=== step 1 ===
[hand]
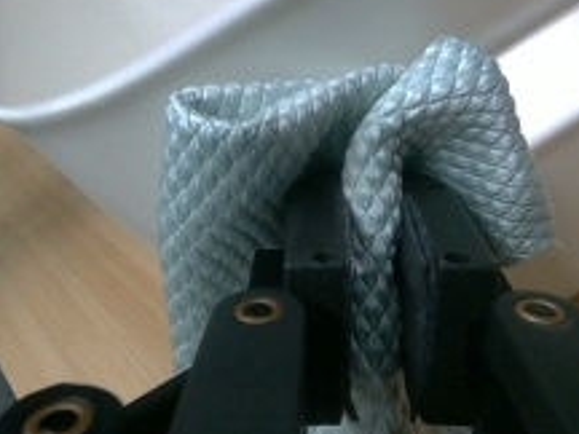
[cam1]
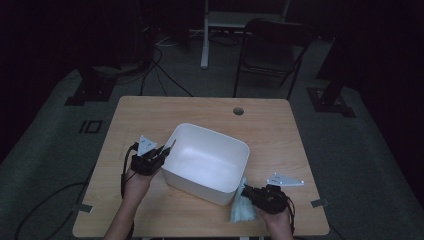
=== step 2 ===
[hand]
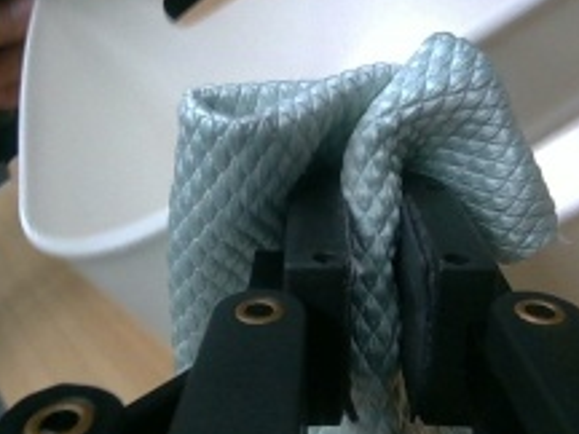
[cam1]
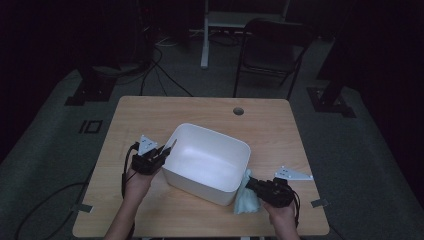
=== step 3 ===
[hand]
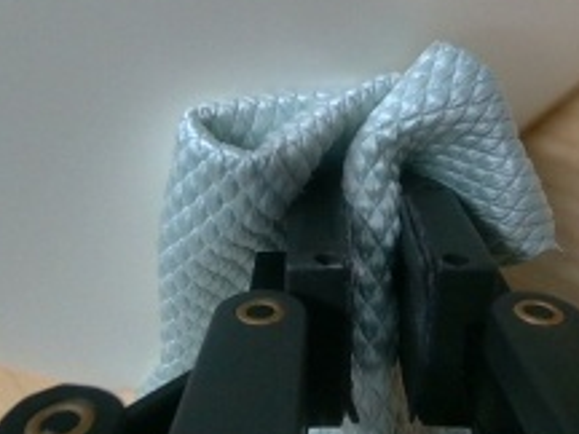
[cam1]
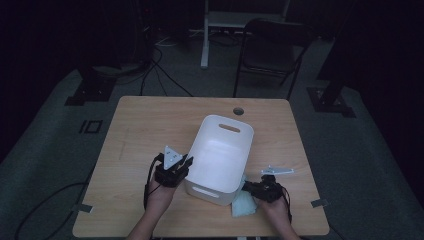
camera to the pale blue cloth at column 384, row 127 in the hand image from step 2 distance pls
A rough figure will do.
The depth is 0.09 m.
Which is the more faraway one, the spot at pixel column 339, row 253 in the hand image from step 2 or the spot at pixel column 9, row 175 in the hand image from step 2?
Farther: the spot at pixel column 9, row 175 in the hand image from step 2
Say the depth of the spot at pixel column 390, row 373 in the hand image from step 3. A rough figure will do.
0.09 m, roughly.
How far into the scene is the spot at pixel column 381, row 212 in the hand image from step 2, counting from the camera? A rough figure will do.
About 0.09 m.
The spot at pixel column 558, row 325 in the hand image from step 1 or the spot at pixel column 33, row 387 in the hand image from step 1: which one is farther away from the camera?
The farther one is the spot at pixel column 33, row 387 in the hand image from step 1.
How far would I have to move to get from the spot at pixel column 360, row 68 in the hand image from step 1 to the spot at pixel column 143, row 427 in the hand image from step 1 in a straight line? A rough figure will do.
Just about 0.06 m.
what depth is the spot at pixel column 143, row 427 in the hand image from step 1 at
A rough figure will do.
Somewhere near 0.07 m.
